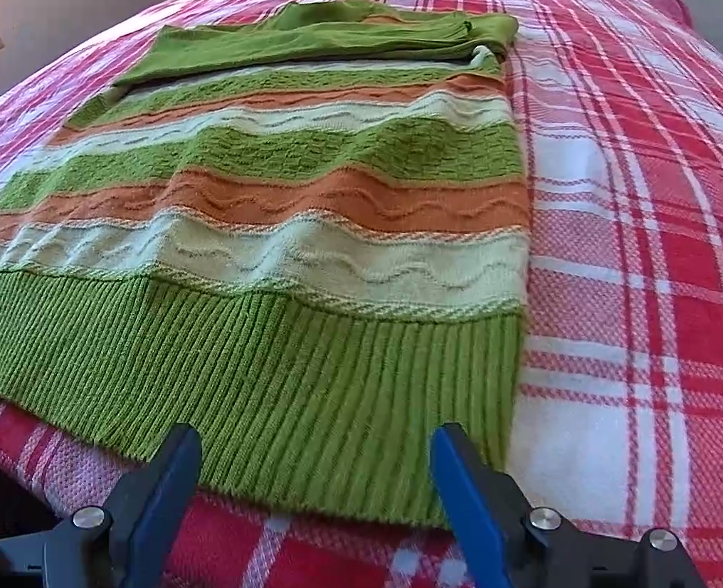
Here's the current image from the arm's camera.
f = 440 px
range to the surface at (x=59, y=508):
13.1 cm
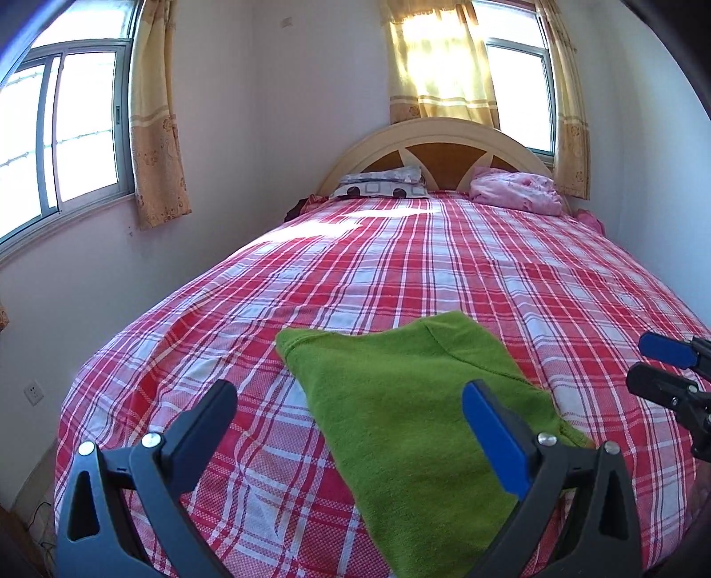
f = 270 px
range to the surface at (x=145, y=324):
43.7 cm
